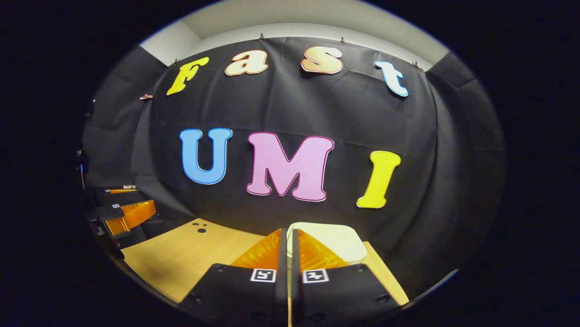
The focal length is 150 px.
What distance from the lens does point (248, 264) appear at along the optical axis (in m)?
0.075

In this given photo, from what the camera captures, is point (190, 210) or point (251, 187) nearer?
point (251, 187)

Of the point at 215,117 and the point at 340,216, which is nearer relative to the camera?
the point at 215,117

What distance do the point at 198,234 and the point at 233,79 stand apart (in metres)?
0.930

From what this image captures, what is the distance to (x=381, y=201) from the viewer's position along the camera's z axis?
57.2 cm

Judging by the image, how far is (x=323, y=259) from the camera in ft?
0.277

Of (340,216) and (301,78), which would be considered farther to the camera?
(340,216)

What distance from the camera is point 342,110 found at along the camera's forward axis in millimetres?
519

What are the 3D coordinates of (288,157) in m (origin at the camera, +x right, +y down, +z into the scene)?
(-0.002, -0.051, 0.577)

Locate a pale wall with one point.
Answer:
(312, 29)

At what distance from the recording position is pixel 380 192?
56.1cm

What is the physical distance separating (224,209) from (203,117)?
543 millimetres

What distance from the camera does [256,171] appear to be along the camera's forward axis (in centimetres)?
60.4

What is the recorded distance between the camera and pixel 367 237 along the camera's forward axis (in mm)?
656

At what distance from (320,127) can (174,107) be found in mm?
770

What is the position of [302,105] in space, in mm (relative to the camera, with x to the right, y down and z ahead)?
(54, -290, 534)

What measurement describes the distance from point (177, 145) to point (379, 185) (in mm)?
996

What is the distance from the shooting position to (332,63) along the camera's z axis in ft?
1.564
